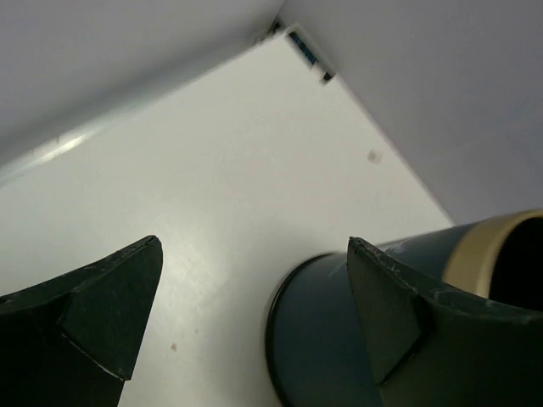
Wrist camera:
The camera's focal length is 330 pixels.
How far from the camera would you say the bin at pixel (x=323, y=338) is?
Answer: 30.7 cm
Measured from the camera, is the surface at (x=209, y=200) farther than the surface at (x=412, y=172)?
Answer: nope
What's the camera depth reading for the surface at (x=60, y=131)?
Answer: 39.7 cm
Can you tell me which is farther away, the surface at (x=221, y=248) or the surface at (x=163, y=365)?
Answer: the surface at (x=221, y=248)
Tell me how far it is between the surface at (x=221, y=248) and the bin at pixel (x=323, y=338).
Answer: 17.4 cm
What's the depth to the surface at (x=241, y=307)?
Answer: 41.2 cm
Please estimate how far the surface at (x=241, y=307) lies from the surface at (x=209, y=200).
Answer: 14.1 cm
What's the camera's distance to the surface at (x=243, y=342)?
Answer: 40.1 cm
